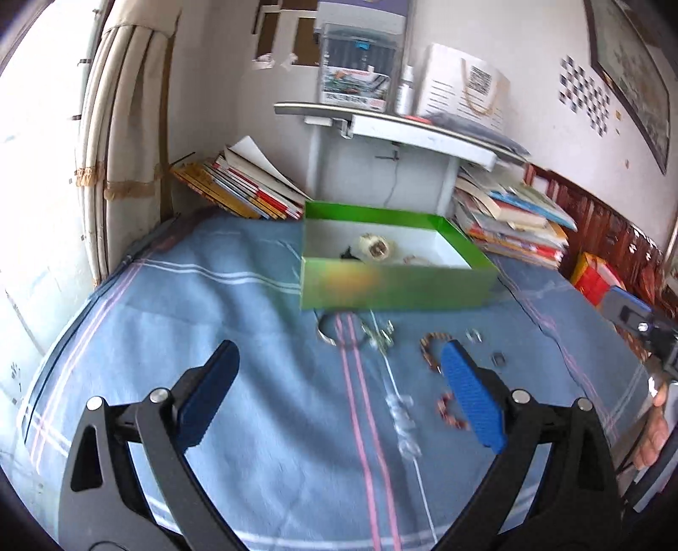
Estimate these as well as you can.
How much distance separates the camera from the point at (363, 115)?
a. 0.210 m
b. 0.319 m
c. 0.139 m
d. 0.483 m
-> b. 0.319 m
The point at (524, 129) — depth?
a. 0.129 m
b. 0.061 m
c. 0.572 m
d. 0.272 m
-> c. 0.572 m
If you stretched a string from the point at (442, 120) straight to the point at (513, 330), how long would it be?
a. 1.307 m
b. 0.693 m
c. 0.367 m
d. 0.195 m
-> c. 0.367 m
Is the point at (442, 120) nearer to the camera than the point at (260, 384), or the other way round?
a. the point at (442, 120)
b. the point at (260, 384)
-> b. the point at (260, 384)
